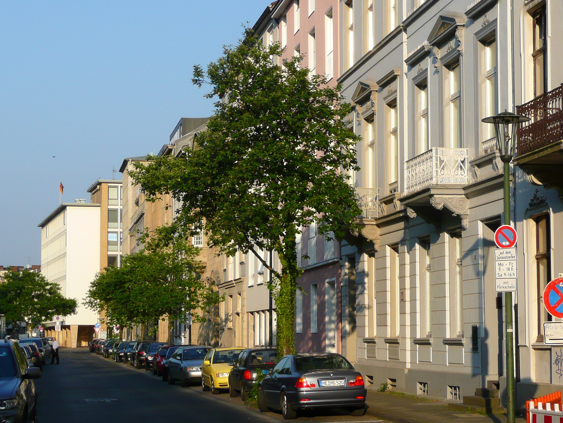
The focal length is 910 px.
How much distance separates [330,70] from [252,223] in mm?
13946

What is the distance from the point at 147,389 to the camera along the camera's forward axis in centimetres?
3284

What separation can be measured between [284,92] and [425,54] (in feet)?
13.8

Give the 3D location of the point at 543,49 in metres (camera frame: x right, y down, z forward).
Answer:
(5.46, -3.36, 18.95)

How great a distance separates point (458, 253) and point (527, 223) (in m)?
3.87

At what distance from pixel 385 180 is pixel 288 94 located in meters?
5.64

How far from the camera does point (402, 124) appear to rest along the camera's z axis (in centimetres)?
2683

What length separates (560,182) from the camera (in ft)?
56.9

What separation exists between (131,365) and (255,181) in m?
37.8

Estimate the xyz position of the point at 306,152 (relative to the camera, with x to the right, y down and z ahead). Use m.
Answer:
(0.66, -1.56, 24.25)

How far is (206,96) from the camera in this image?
24304 mm

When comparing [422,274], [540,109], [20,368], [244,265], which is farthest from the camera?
[244,265]

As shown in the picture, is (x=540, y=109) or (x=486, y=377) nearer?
(x=540, y=109)

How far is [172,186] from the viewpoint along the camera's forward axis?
2517 centimetres

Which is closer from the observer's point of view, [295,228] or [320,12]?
[295,228]

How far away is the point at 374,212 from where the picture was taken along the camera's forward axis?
28.8m

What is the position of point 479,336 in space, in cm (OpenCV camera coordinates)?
(464, 293, 2126)

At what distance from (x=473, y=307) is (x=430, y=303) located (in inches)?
120

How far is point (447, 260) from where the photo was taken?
23301 mm

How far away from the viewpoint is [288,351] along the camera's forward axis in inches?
989

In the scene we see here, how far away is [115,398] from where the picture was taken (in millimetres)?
27719

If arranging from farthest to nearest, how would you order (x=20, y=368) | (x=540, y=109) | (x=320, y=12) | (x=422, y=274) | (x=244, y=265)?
(x=244, y=265), (x=320, y=12), (x=422, y=274), (x=540, y=109), (x=20, y=368)

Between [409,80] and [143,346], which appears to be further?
[143,346]
